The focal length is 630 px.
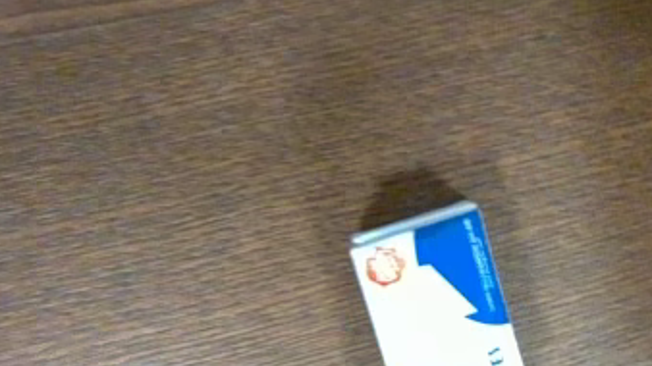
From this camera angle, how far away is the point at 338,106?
15.6 centimetres

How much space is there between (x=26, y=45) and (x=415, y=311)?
0.370ft

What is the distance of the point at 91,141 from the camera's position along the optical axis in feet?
0.53

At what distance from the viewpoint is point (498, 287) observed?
141 mm

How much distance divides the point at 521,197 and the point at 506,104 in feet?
0.08

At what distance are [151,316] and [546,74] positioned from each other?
0.380ft

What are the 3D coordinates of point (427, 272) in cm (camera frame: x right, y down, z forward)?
(2.3, 2.0, 14.0)

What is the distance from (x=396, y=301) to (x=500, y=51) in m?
0.07

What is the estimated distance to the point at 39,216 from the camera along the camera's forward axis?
0.536 ft

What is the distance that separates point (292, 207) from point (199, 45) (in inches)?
1.78

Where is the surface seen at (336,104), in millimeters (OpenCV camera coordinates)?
(3, -19, 156)

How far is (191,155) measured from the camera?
0.16 meters

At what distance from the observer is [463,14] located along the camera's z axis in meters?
0.15

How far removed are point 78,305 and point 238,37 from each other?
0.254 feet

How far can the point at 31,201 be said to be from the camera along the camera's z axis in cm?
16.3

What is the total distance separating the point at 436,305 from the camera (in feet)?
0.46

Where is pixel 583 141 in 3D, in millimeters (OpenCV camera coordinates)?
(65, -11, 151)

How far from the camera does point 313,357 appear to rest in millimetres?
160
